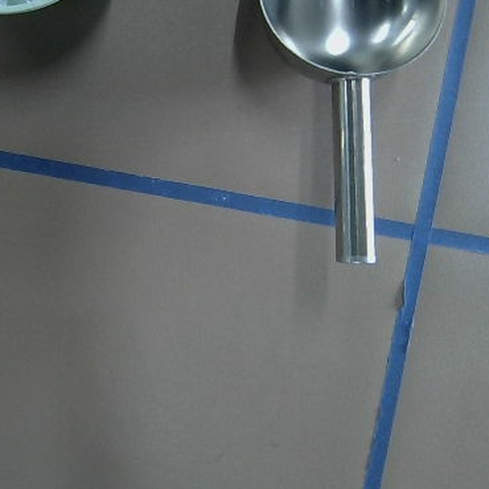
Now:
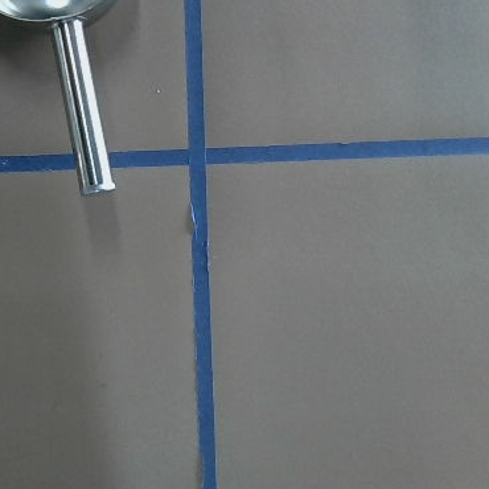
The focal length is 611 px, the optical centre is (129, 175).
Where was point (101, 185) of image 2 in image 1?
[364, 257]
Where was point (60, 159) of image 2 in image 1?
[282, 206]
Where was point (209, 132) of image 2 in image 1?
[439, 212]
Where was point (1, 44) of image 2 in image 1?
[249, 73]
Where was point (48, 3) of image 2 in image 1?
[326, 46]
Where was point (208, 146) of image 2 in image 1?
[435, 225]
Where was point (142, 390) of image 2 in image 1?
[312, 457]
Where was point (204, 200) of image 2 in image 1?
[418, 279]
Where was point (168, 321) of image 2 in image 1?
[354, 394]
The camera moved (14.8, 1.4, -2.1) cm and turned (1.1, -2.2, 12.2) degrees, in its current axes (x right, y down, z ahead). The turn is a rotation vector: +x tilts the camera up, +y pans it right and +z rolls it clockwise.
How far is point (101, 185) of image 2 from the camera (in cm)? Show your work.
In image 1: (364, 257)
Lens distortion: small
Corrected for the turn = (364, 257) rotated by (-1.1, 2.2, -12.2) degrees = (405, 215)
Shift in x = 405 - 101 = 304 px
Pixels from centre = 405 - 129 = 276 px
Depth = (focal length * move right - pixels from centre * move ahead) / shift = (611 * 14.8 - 276 * (-2.1)) / 304 = (9042.8 - (-579.6)) / 304 = 9622.4 / 304 = 31.7 cm
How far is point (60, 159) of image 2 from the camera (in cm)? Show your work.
In image 1: (282, 206)
Lens distortion: small
Corrected for the turn = (282, 206) rotated by (-1.1, 2.2, -12.2) degrees = (312, 182)
Shift in x = 312 - 60 = 252 px
Pixels from centre = 312 - 129 = 183 px
Depth = (focal length * move right - pixels from centre * move ahead) / shift = (611 * 14.8 - 183 * (-2.1)) / 252 = (9042.8 - (-384.3)) / 252 = 9427.1 / 252 = 37.4 cm
